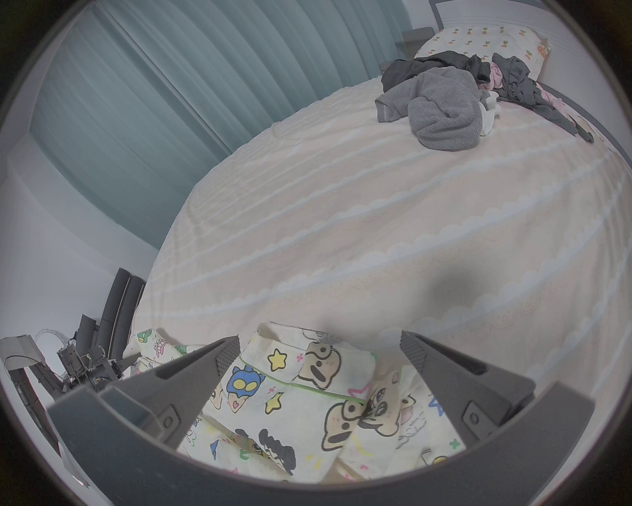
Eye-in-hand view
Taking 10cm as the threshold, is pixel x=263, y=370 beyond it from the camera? Yes.
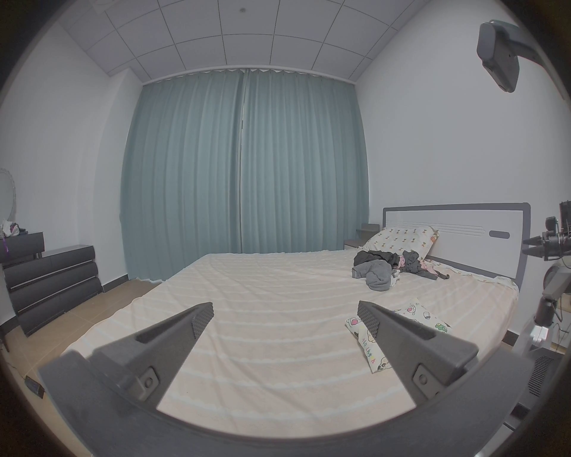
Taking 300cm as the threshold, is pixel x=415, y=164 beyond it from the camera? No.
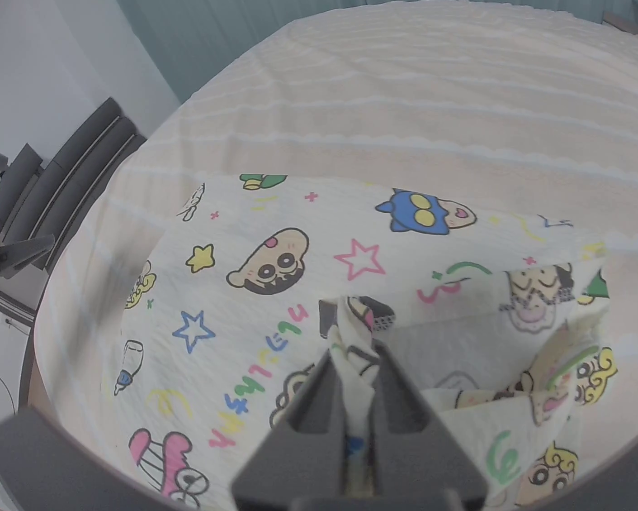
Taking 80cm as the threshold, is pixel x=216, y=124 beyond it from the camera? No.
